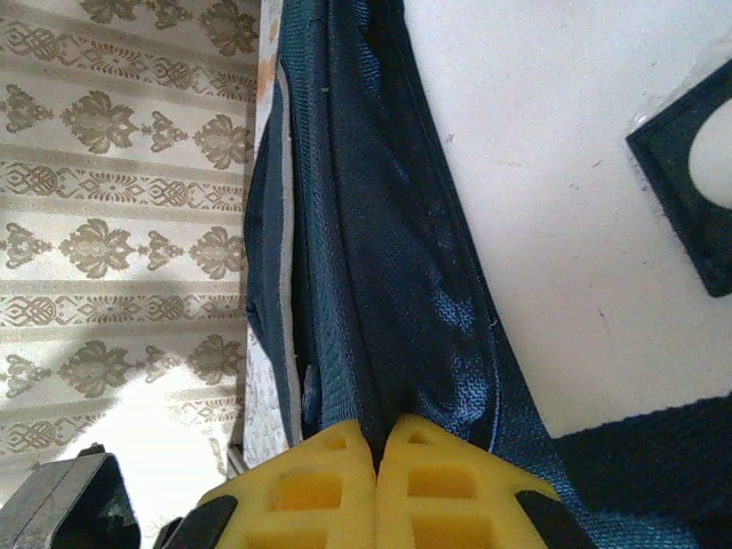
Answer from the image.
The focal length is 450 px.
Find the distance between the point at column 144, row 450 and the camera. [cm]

55.2

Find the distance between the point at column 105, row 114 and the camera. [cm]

49.6

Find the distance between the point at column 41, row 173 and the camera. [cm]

47.1

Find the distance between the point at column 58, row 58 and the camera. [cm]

46.9

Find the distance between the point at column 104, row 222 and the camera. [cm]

50.6

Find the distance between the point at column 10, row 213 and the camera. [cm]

46.0

